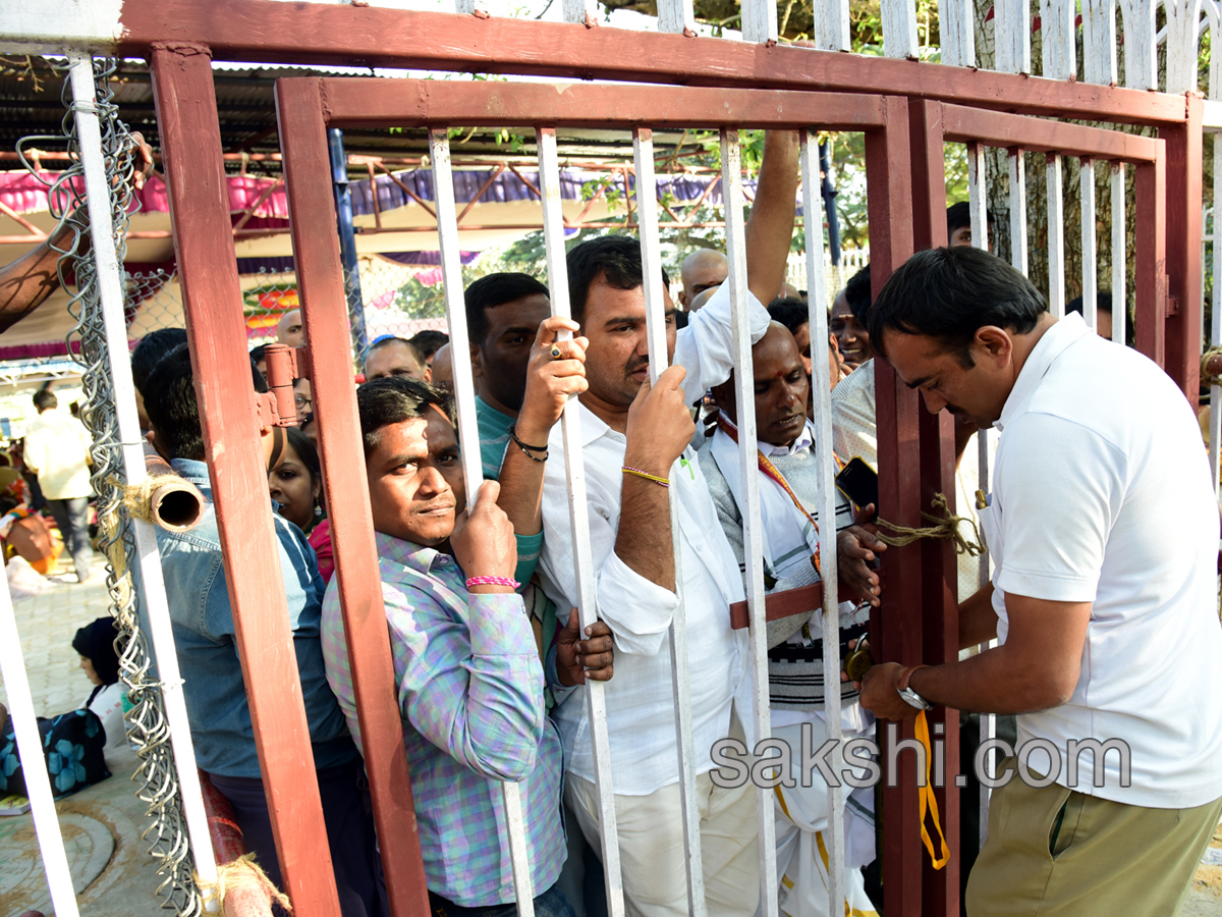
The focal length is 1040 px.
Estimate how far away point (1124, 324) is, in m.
2.310
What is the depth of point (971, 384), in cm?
171.7
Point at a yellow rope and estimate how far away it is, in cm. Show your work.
Location: (935, 530)
Opposite edges: (879, 527), (979, 531)
Size in the image = sqrt((979 - 879)^2 + (531 - 527)^2) = 100 px
Actual size: about 17.8 cm
Distance = focal length * actual size / size in the image = 1040 * 17.8 / 100 = 185.1 cm
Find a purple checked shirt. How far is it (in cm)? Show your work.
Location: (464, 720)
Opposite edges: (409, 544), (512, 900)
Size in the image = sqrt((512 - 409)^2 + (900 - 544)^2) = 371 px
Actual size: about 55.5 cm
Distance = focal length * actual size / size in the image = 1040 * 55.5 / 371 = 155.6 cm
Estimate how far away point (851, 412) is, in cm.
231.1
